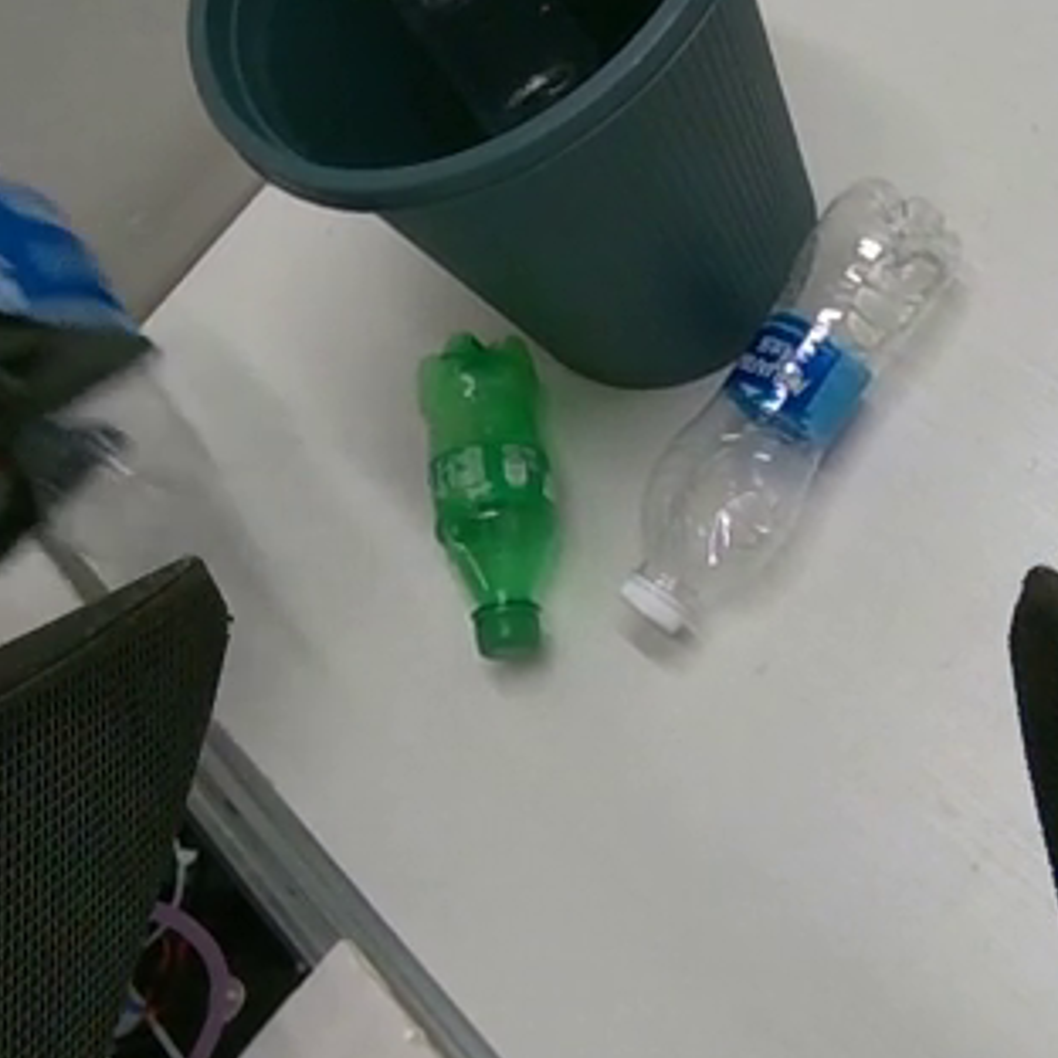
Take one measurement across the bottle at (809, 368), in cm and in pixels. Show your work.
Real span ≈ 23.3 cm
Edges: (644, 619), (921, 200)
Apparent span = √((921 - 644)² + (619 - 200)²) = 502 px
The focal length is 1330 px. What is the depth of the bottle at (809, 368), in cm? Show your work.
Distance = focal length · real span / apparent span = 1330 · 23.3 / 502 = 61.7 cm
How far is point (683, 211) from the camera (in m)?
0.546
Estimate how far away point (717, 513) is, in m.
0.639
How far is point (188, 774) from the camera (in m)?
0.140
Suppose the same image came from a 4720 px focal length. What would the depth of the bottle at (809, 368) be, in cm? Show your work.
Distance = focal length · real span / apparent span = 4720 · 23.3 / 502 = 219.1 cm
